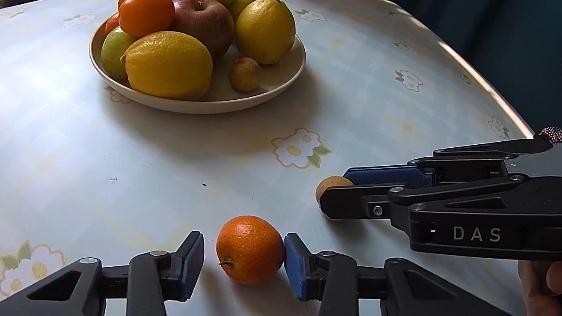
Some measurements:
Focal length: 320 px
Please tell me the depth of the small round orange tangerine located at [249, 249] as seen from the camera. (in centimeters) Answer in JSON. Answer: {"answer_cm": 13.7}
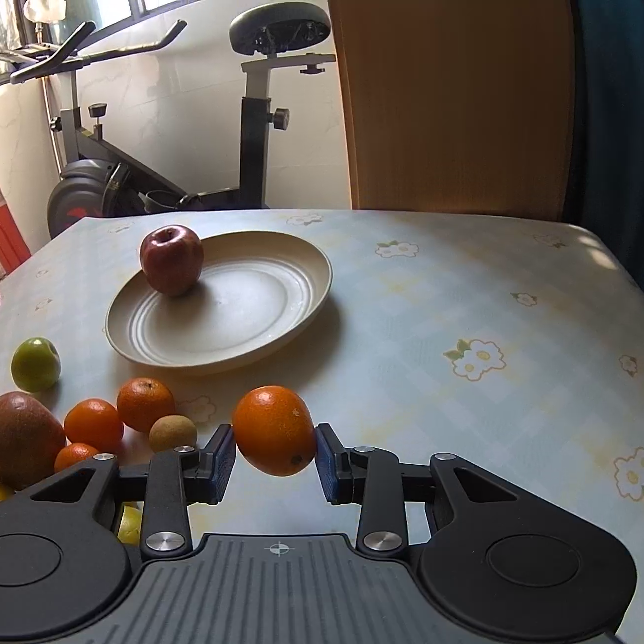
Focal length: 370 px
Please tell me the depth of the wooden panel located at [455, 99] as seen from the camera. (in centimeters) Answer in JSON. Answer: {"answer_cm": 33.8}
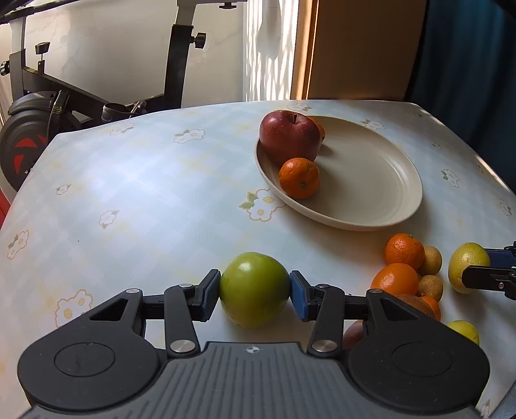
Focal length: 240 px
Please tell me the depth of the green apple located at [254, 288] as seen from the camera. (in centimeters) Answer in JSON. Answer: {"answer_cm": 12.5}
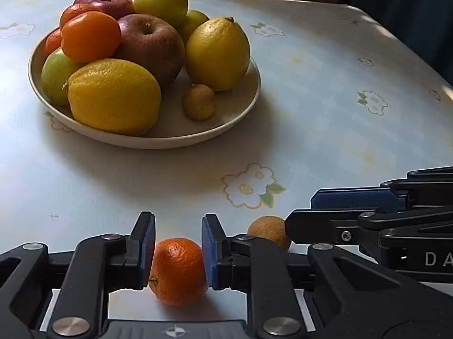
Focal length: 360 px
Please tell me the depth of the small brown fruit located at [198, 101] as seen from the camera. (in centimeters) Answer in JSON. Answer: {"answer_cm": 26.7}
